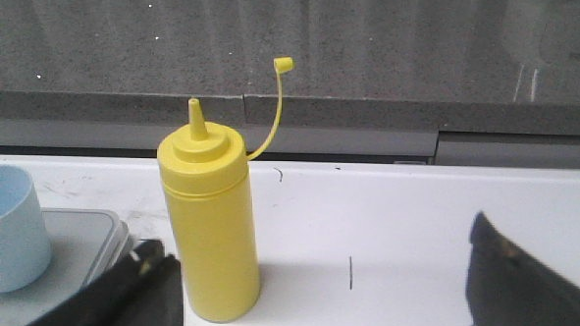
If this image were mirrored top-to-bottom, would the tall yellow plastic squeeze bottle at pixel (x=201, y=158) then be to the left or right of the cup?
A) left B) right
B) right
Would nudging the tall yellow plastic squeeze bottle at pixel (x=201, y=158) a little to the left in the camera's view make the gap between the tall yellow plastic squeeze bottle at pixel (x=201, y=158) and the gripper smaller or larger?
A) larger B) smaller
A) larger
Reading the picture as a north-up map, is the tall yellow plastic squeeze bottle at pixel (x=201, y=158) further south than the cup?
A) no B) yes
A) no
